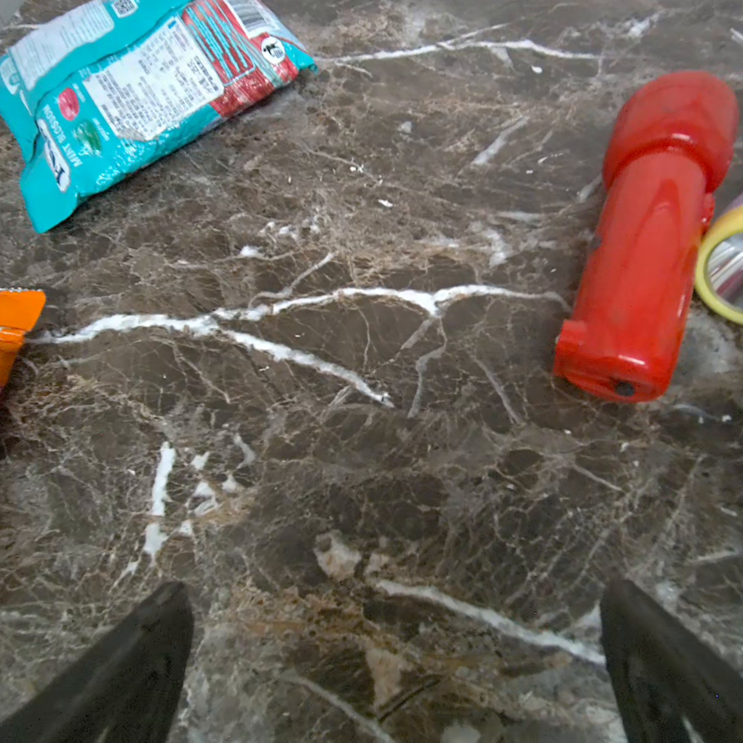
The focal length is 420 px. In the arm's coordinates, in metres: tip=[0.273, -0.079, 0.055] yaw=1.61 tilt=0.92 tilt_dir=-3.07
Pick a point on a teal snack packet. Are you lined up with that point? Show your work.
Teal snack packet: at (129, 75)
Where the gripper would land if it went straight down: (400, 599)
Gap right in the picture: about -0.139 m
Gap up in the picture: about 0.228 m
Picture right, in the arm's axes = (cos(yaw), sin(yaw)) = (cos(1.61), sin(1.61)) = (-0.039, 0.999)
Picture up, in the arm's axes = (-sin(yaw), cos(yaw)) = (-0.999, -0.039)
Move = gap right * picture right + gap up * picture up = -0.139 * (-0.039, 0.999) + 0.228 * (-0.999, -0.039) = (-0.222, -0.148) m
Goal = tip + move = (0.273, -0.079) + (-0.222, -0.148) = (0.051, -0.227) m
Distance to move = sqrt((-0.222)^2 + (-0.148)^2) = 0.267 m
Lined up (within 0.02 m)? 0.267 >= 0.02, so no
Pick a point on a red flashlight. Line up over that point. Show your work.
Red flashlight: at (670, 150)
Where the gripper would land if it went straight down: (400, 599)
Gap right in the picture: about 0.105 m
Gap up in the picture: about 0.143 m
Picture right, in the arm's axes = (cos(yaw), sin(yaw)) = (cos(1.61), sin(1.61)) = (-0.039, 0.999)
Picture up, in the arm's axes = (-sin(yaw), cos(yaw)) = (-0.999, -0.039)
Move = gap right * picture right + gap up * picture up = 0.105 * (-0.039, 0.999) + 0.143 * (-0.999, -0.039) = (-0.147, 0.099) m
Goal = tip + move = (0.273, -0.079) + (-0.147, 0.099) = (0.126, 0.020) m
Distance to move = sqrt((-0.147)^2 + 0.099^2) = 0.177 m
Lined up already (within 0.02 m)? 0.177 >= 0.02, so no
